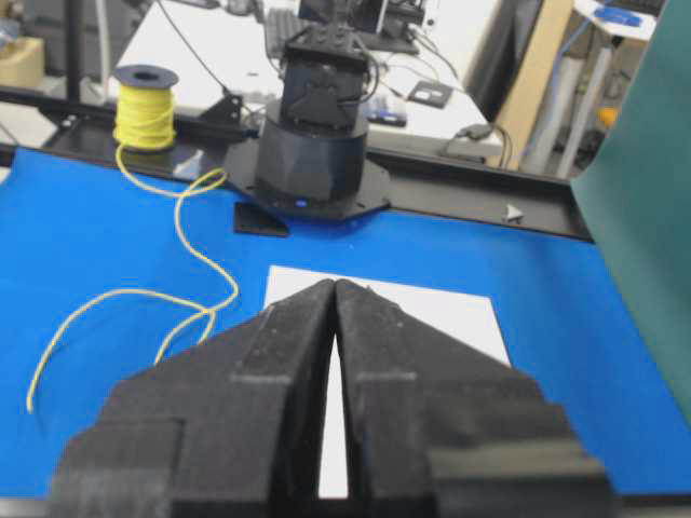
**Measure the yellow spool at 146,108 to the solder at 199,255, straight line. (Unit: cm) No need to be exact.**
approximately 25 centimeters

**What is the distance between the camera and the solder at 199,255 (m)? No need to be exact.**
approximately 0.67 meters

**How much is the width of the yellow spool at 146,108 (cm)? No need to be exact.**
approximately 7 centimeters

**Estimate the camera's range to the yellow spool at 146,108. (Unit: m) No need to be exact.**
approximately 0.83 meters

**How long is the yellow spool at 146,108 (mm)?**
approximately 103 millimeters

